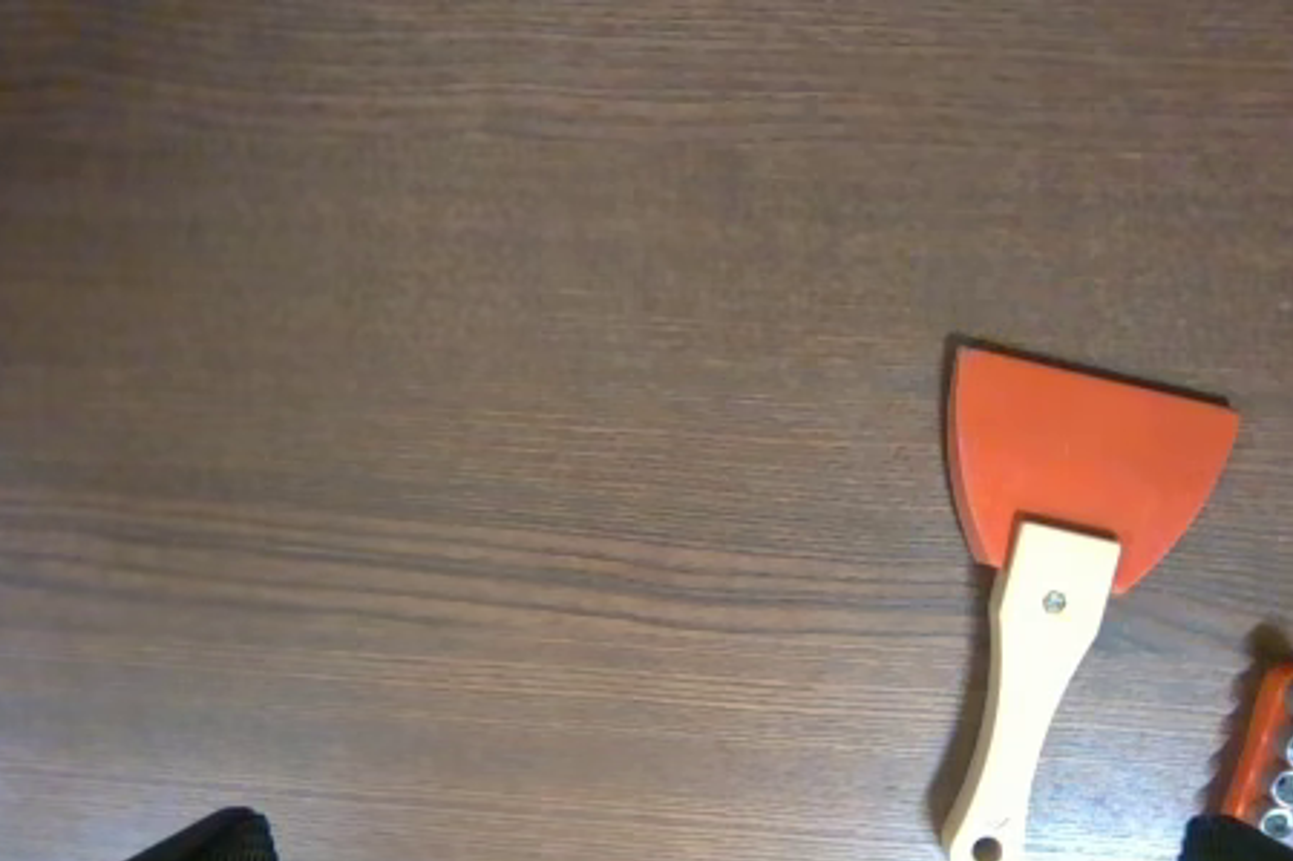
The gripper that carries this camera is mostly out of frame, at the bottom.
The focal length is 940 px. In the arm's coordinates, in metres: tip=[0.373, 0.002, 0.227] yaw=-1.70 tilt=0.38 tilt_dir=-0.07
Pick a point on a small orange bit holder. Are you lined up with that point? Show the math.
Small orange bit holder: at (1268, 741)
Where the gripper would land: (736, 580)
Offset right in the image ≈ 0.182 m
Offset up in the image ≈ -0.053 m
Image right, in the arm's axes = (cos(yaw), sin(yaw)) = (cos(-1.70), sin(-1.70)) = (-0.129, -0.992)
Image up, in the arm's axes = (-sin(yaw), cos(yaw)) = (0.992, -0.129)
Move = offset right × image right + offset up × image up = 0.182 × (-0.129, -0.992) + (-0.053) × (0.992, -0.129) = (-0.076, -0.174) m
New position = tip + move = (0.373, 0.002) + (-0.076, -0.174) = (0.297, -0.172) m
Length of the move = √((-0.076)² + (-0.174)²) = 0.190 m
Lined up (within 0.02 m)? 0.190 ≥ 0.02, so no
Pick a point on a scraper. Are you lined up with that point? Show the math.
Scraper: at (1043, 617)
Where the gripper would land: (736, 580)
Offset right in the image ≈ 0.103 m
Offset up in the image ≈ -0.010 m
Image right, in the arm's axes = (cos(yaw), sin(yaw)) = (cos(-1.70), sin(-1.70)) = (-0.129, -0.992)
Image up, in the arm's axes = (-sin(yaw), cos(yaw)) = (0.992, -0.129)
Move = offset right × image right + offset up × image up = 0.103 × (-0.129, -0.992) + (-0.010) × (0.992, -0.129) = (-0.023, -0.101) m
New position = tip + move = (0.373, 0.002) + (-0.023, -0.101) = (0.350, -0.099) m
Length of the move = √((-0.023)² + (-0.101)²) = 0.104 m
Lined up (within 0.02 m)? 0.104 ≥ 0.02, so no
